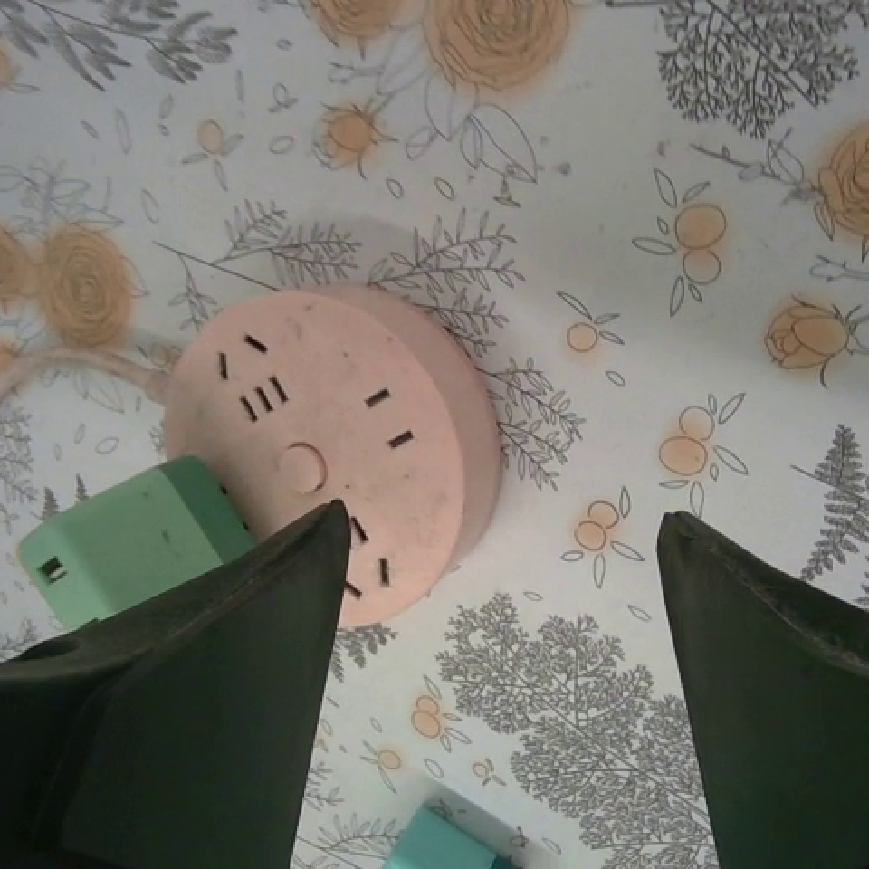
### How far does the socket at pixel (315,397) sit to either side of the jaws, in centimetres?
left 5.2

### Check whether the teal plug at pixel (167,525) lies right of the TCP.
no

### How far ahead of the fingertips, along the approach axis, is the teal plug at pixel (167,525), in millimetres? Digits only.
20

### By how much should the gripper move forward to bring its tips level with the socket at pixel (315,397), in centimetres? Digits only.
5.2

